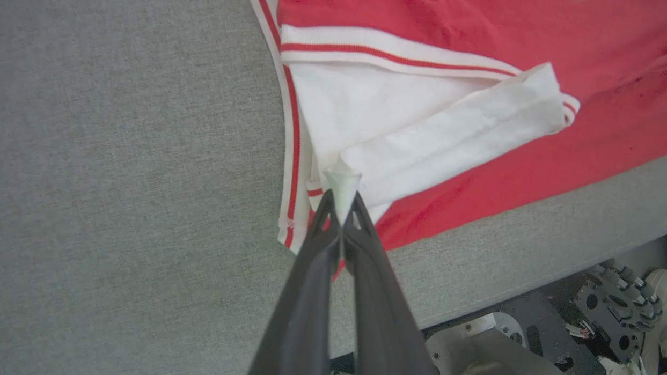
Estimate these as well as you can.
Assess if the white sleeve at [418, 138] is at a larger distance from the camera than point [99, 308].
No.

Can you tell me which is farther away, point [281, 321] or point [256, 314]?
Point [256, 314].

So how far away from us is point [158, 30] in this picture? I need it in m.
About 0.141m.

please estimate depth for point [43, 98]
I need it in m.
About 0.135m.

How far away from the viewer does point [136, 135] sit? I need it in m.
About 0.142m.

